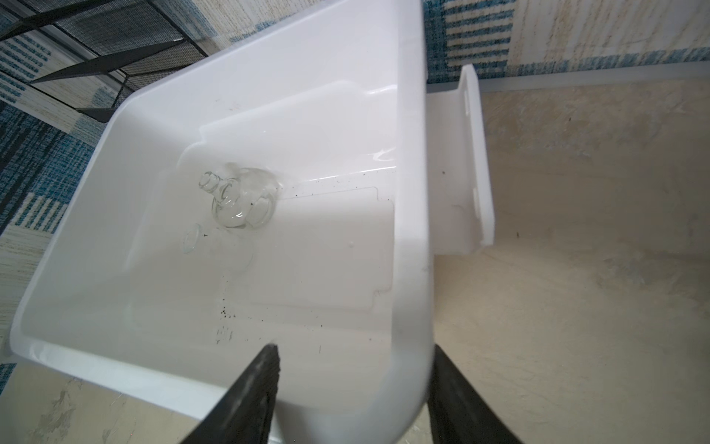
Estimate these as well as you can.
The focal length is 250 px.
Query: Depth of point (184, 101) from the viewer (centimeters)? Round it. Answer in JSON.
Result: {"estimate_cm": 25}
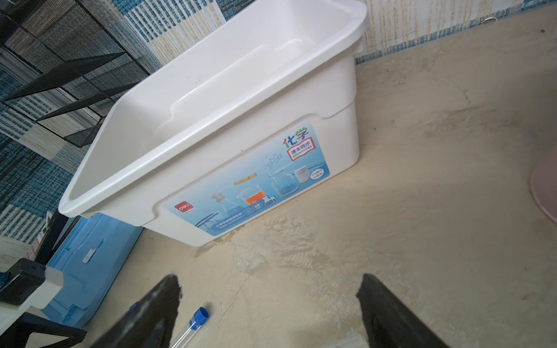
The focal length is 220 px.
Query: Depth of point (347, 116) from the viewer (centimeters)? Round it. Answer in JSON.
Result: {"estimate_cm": 22}
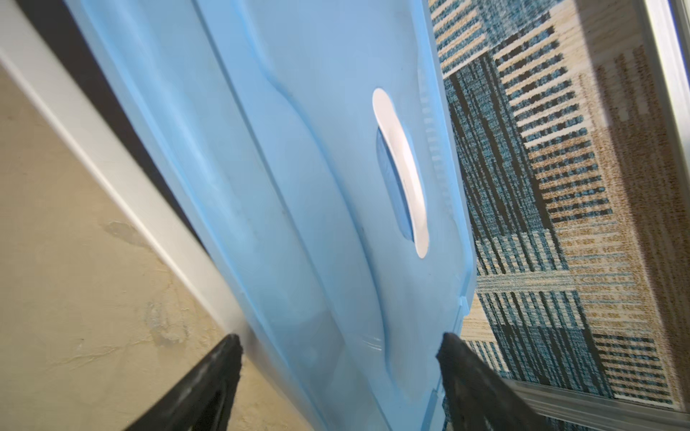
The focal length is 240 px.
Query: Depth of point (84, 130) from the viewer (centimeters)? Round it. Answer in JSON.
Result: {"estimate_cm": 9}
